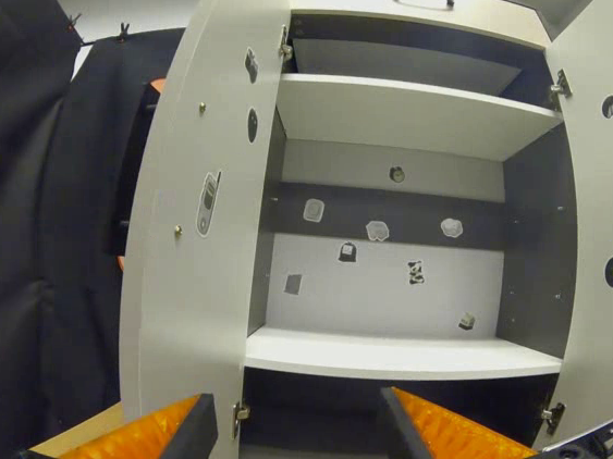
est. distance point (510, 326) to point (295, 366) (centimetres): 43.9
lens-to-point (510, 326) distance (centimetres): 55.6
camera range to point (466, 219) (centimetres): 64.8
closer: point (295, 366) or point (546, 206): point (295, 366)
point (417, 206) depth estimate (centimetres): 65.0
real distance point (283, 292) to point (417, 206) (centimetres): 31.9
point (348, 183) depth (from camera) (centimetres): 65.3
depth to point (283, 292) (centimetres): 65.1
